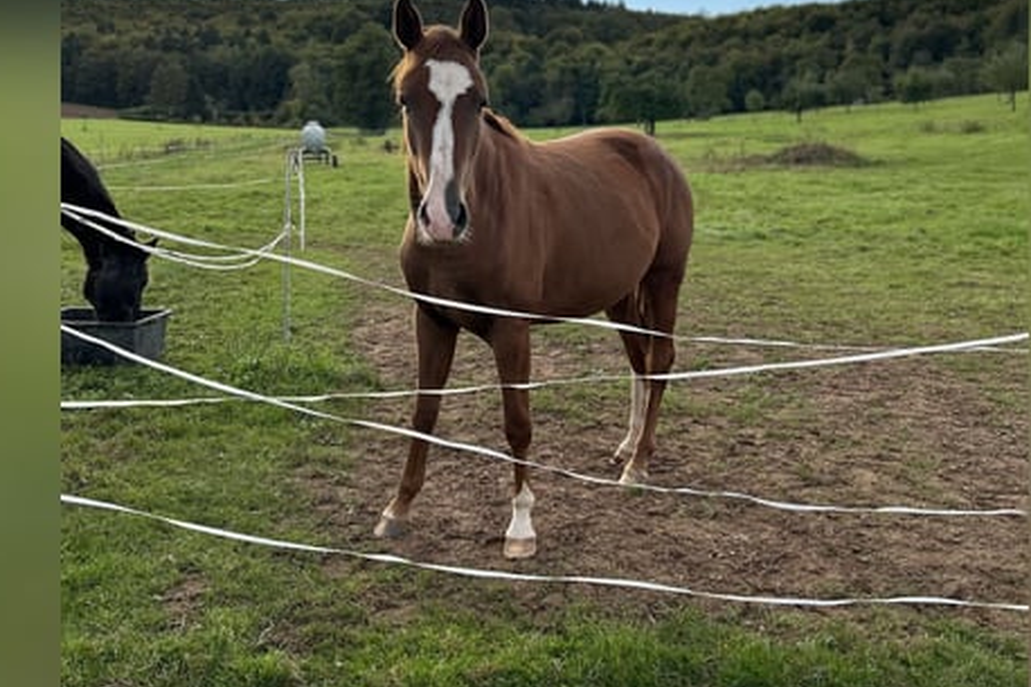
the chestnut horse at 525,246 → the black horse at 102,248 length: 248.0 cm
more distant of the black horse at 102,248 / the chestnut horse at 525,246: the black horse
